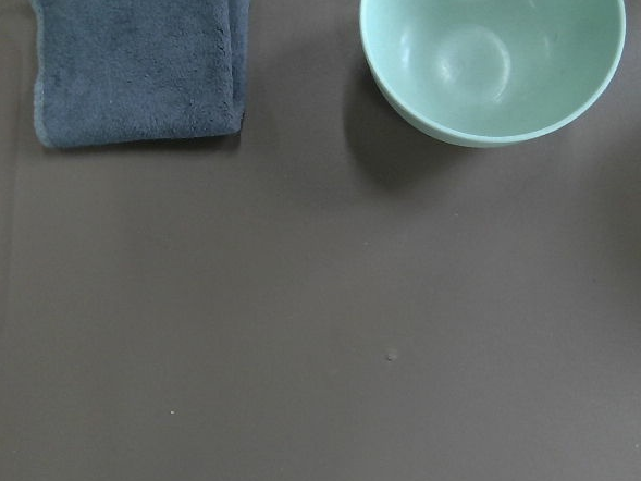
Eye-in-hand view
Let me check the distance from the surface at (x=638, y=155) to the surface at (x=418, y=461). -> approximately 22 cm
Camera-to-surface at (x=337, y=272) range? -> approximately 30 cm
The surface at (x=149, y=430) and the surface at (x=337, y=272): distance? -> approximately 14 cm
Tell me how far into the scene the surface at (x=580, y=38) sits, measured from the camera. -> approximately 27 cm
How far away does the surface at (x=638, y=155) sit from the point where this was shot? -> approximately 30 cm
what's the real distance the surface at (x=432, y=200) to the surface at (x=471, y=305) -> approximately 7 cm
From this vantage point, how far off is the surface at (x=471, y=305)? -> approximately 29 cm
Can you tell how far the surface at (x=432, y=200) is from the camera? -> approximately 30 cm
